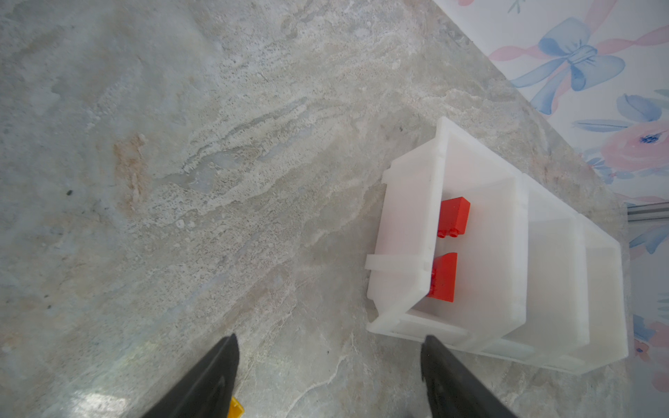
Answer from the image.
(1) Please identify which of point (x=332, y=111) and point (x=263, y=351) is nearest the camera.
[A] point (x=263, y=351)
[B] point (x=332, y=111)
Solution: [A]
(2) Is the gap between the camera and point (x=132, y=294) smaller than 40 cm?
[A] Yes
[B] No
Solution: [A]
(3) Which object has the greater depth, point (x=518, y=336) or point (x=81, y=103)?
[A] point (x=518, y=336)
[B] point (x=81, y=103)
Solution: [A]
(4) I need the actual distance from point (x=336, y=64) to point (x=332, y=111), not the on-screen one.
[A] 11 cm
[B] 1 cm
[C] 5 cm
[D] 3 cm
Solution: [C]
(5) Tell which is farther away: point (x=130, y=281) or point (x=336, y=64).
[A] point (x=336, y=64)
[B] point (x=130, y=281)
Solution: [A]
